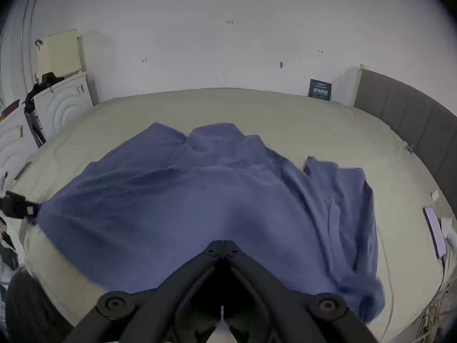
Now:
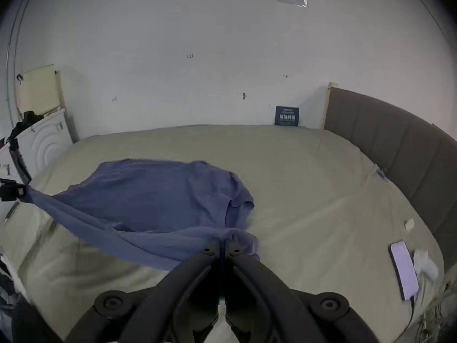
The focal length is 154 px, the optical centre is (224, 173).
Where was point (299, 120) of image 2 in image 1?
[331, 95]
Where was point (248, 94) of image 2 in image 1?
[285, 64]
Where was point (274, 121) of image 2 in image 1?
[308, 93]
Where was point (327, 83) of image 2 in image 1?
[359, 65]
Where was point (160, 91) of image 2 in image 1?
[195, 53]
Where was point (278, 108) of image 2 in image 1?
[312, 81]
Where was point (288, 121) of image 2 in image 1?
[321, 94]
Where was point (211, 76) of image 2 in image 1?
[249, 43]
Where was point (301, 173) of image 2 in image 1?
[348, 133]
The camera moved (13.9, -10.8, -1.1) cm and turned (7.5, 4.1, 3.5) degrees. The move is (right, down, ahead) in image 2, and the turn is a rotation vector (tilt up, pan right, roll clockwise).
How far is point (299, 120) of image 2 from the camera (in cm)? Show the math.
Match in image 1: (331, 95)
Lens distortion: too large to triangulate
Depth by eye ~ 100.9 cm
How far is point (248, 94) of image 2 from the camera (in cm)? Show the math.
Match in image 1: (285, 64)
Lens distortion: too large to triangulate
Depth by eye ~ 93.6 cm
